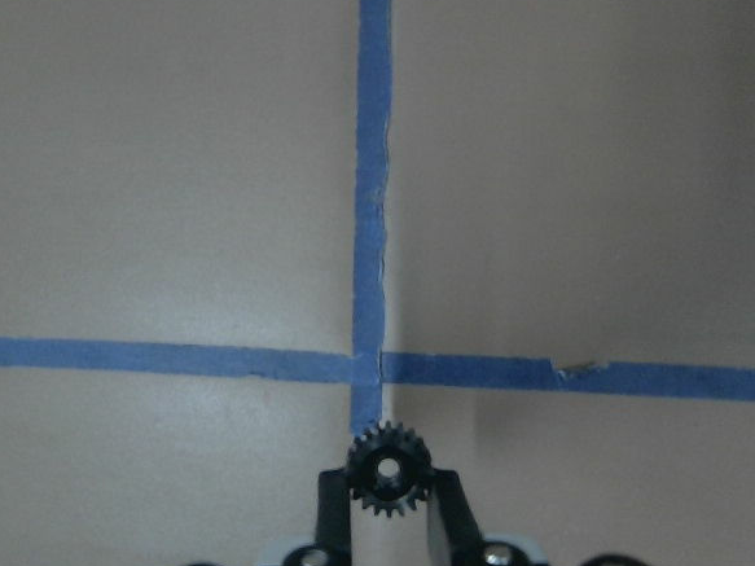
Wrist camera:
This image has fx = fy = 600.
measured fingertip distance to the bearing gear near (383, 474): 1.0 centimeters
